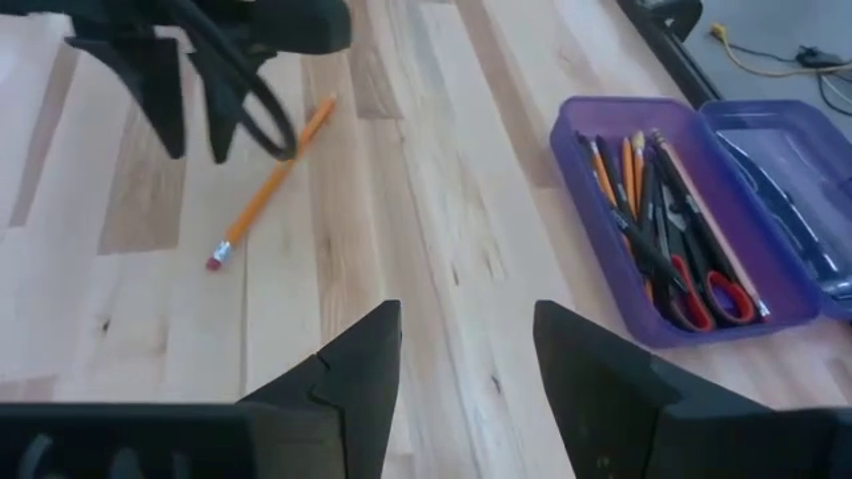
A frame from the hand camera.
The orange pencil @ (241, 225) appears at a camera distance of 29.5 cm.
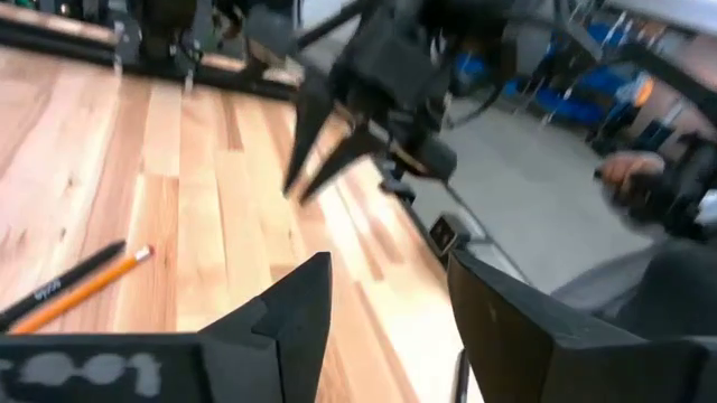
The orange pencil appears at a camera distance of 27.6 cm.
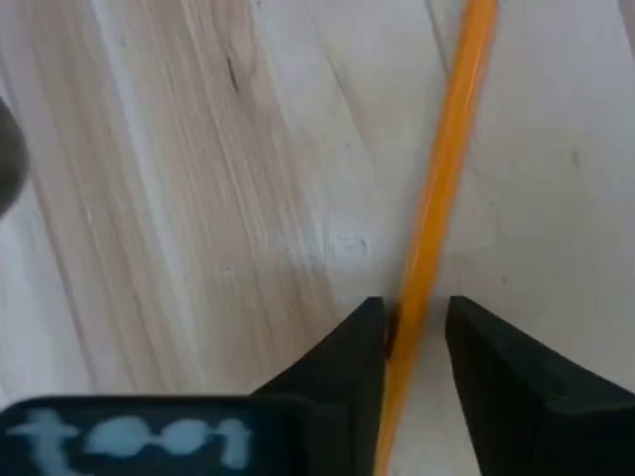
The orange pencil appears at a camera distance of 9.1 cm.
